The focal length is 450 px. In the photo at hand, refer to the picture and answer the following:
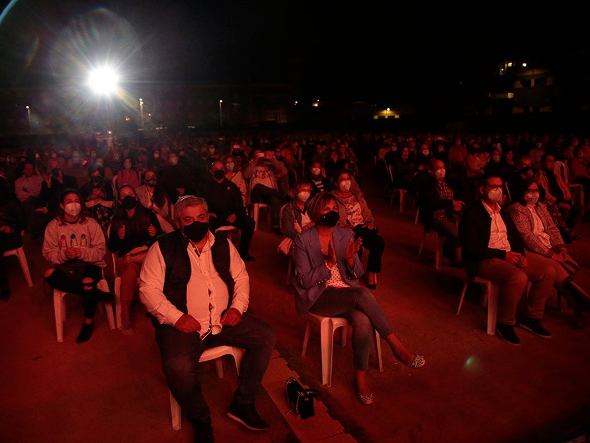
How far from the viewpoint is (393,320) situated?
16.2 feet

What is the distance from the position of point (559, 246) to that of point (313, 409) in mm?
3363

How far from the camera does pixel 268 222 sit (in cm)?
996

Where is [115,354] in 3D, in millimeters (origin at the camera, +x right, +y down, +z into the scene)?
(-1715, 1276, 4284)

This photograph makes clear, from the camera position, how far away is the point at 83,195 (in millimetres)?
7720

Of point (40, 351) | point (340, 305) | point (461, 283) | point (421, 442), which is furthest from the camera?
point (461, 283)

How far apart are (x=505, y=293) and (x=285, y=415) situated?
2.50m

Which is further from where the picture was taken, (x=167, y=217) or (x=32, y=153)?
(x=32, y=153)

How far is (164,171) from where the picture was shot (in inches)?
410

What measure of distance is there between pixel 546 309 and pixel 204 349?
4044 millimetres

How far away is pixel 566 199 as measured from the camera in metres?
8.11

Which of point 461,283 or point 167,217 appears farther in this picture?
point 167,217

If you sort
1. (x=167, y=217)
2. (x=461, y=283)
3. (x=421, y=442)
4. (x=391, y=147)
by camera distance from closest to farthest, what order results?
(x=421, y=442) → (x=461, y=283) → (x=167, y=217) → (x=391, y=147)

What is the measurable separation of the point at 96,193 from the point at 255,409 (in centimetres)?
478

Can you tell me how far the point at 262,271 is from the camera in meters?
6.77

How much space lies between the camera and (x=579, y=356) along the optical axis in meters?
4.17

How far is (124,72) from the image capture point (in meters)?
63.1

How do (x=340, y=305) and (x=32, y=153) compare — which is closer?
(x=340, y=305)

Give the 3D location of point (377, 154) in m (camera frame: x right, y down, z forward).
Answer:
(3.44, -2.79, 18.81)

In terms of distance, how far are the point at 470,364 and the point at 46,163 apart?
1312cm

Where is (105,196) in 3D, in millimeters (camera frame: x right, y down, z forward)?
(-3193, -425, 7552)

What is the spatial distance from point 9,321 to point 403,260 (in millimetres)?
5358

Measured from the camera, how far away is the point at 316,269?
151 inches
